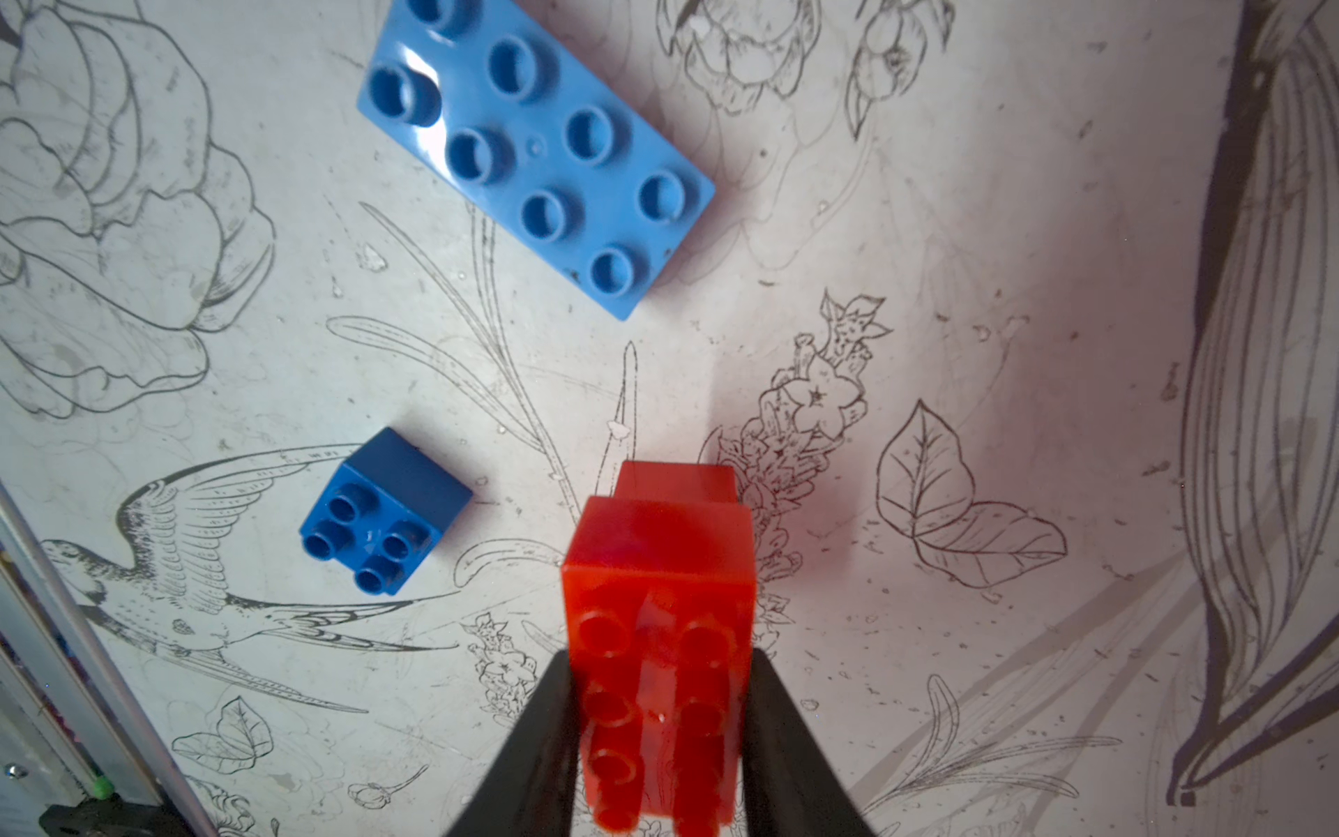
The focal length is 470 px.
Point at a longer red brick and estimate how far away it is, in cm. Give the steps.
Location: (655, 638)
Opposite edges: (568, 644), (751, 654)
Apparent size = √((751 − 568)² + (654 − 644)²) = 183 px
Actual size ≈ 3.1 cm
Depth = focal length × actual size ÷ apparent size = 470 × 3.1 ÷ 183 = 8.0 cm
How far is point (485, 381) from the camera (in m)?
0.131
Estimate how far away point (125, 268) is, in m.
0.127
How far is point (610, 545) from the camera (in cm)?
8.0
